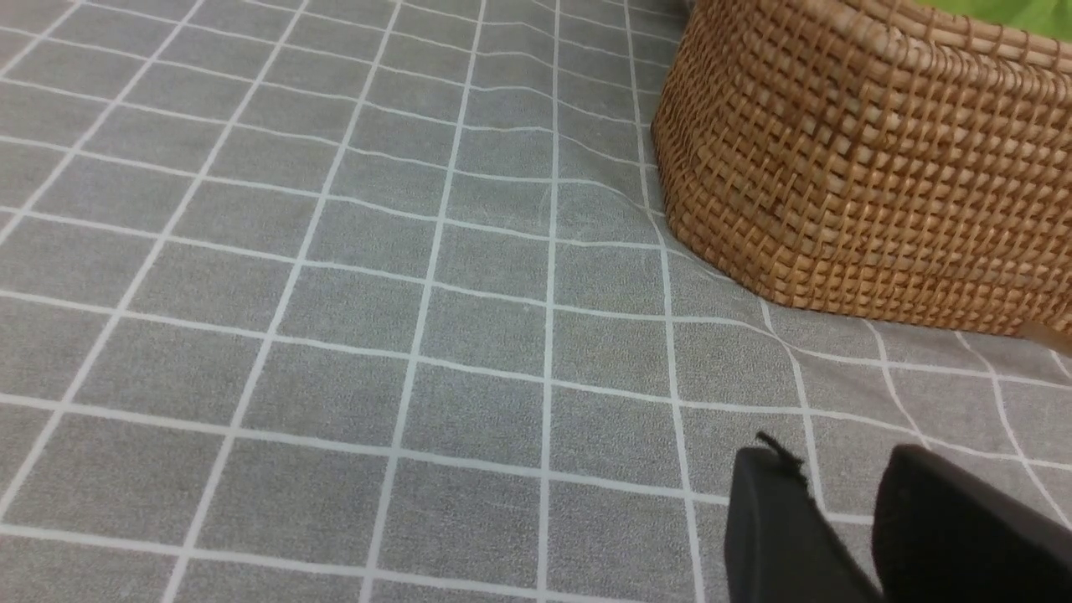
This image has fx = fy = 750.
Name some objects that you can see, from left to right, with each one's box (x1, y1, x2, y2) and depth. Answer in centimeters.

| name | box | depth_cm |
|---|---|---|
| gray checkered tablecloth | [0, 0, 1072, 603] | 27.1 |
| brown wicker basket | [652, 0, 1072, 334] | 27.9 |

